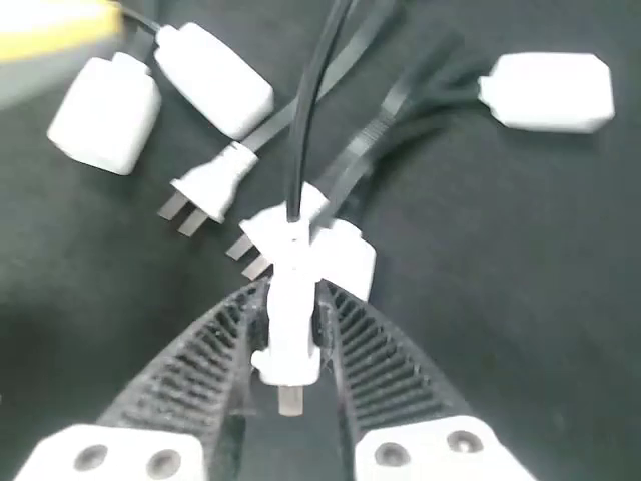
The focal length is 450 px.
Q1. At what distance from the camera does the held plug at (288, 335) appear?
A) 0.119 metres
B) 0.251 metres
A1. A

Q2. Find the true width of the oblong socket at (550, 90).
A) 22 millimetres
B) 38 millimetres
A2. B

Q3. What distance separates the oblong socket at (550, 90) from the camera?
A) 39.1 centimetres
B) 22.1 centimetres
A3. B

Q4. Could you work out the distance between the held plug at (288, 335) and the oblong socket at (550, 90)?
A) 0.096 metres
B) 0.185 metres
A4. B

